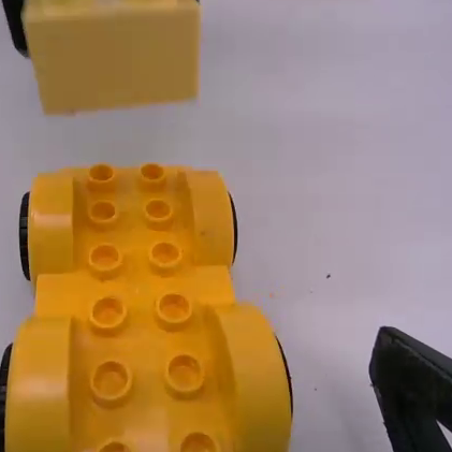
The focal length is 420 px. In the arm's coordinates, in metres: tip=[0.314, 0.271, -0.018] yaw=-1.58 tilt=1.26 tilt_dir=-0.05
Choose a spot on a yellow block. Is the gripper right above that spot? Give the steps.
Yellow block: at (113, 39)
Going straight down, the gripper lands at: (170, 354)
Error right in the image ≈ -0.016 m
Error up in the image ≈ 0.031 m
Image right, in the arm's axes = (cos(yaw), sin(yaw)) = (cos(-1.58), sin(-1.58)) = (-0.009, -1.000)
Image up, in the arm's axes = (-sin(yaw), cos(yaw)) = (1.000, -0.009)
Move = error right × image right + error up × image up = -0.016 × (-0.009, -1.000) + 0.031 × (1.000, -0.009) = (0.031, 0.016) m
Target = tip + move = (0.314, 0.271) + (0.031, 0.016) = (0.345, 0.287) m
Length of the move = √(0.031² + 0.016²) = 0.035 m
Lined up (within 0.02 m)? 0.035 ≥ 0.02, so no
